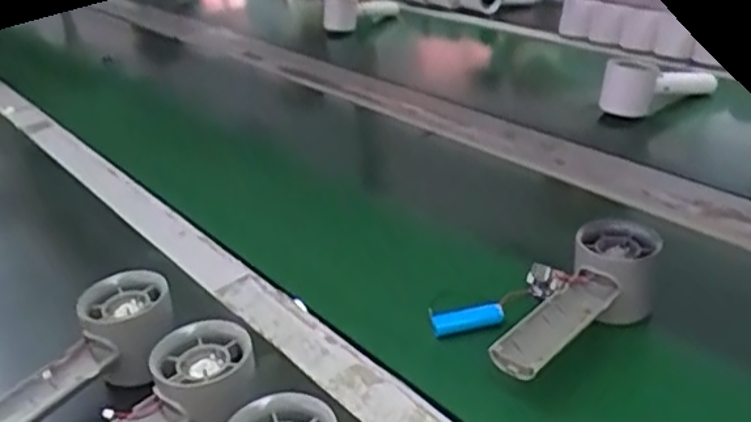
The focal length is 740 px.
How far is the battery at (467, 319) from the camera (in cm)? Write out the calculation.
Opposite edges: (432, 326), (504, 312)
Physical size ≈ 5.2 cm
Size in the image = √((504 − 432)² + (326 − 312)²) = 73 px
Depth = focal length × physical size / size in the image = 740 × 5.2 / 73 = 52.7 cm
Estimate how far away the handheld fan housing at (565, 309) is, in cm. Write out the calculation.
Opposite edges: (488, 348), (659, 256)
Physical size ≈ 13.1 cm
Size in the image = √((659 − 488)² + (348 − 256)²) = 194 px
Depth = focal length × physical size / size in the image = 740 × 13.1 / 194 = 50.0 cm
